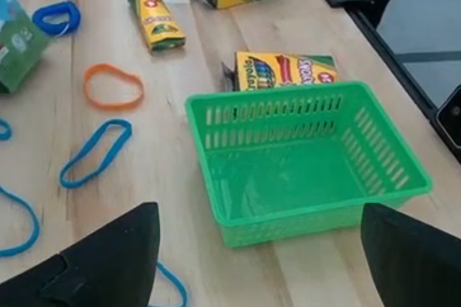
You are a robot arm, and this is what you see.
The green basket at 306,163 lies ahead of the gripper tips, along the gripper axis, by 23.1 cm.
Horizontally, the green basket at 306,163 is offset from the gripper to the right.
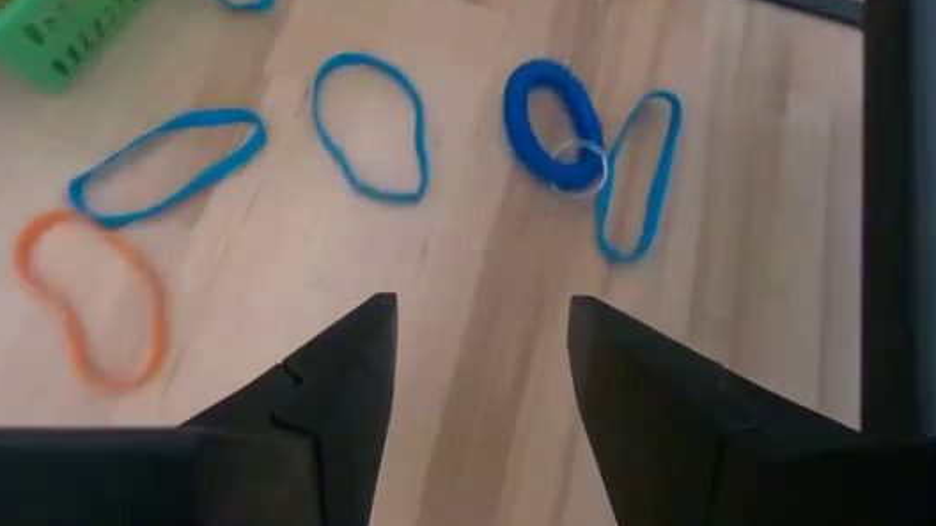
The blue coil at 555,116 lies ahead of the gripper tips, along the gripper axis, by 15.4 cm.
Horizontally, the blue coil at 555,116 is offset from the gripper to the right.
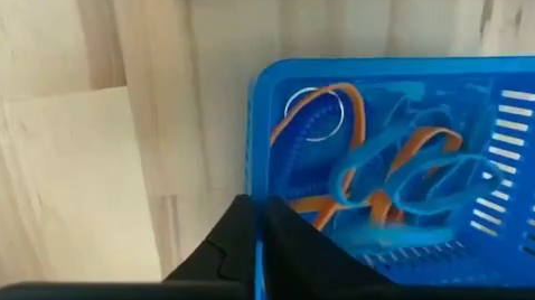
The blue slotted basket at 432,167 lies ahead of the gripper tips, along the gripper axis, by 5.9 cm.
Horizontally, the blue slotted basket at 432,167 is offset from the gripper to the right.
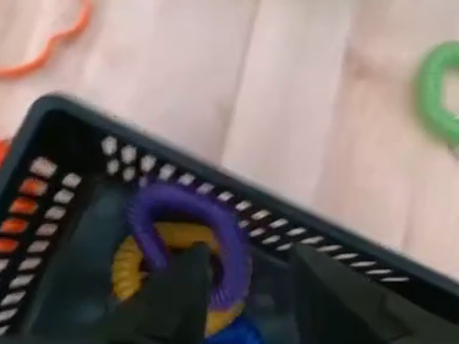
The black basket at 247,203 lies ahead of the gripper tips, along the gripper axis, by 2.7 cm.
